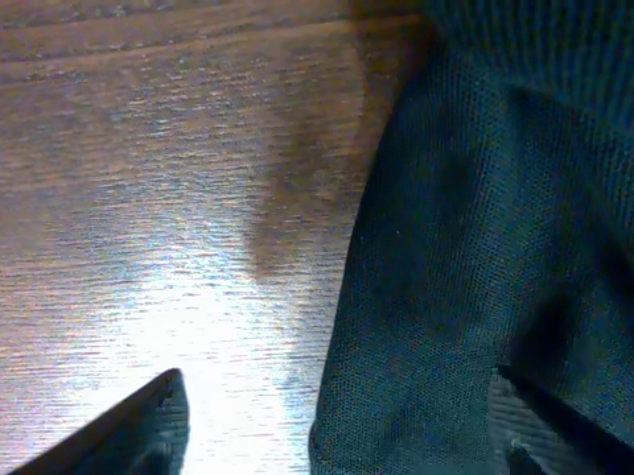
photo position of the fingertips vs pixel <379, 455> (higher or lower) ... Higher
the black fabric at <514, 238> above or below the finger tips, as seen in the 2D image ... Above
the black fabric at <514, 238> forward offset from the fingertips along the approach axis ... 1.0 cm
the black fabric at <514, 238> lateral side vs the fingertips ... Right
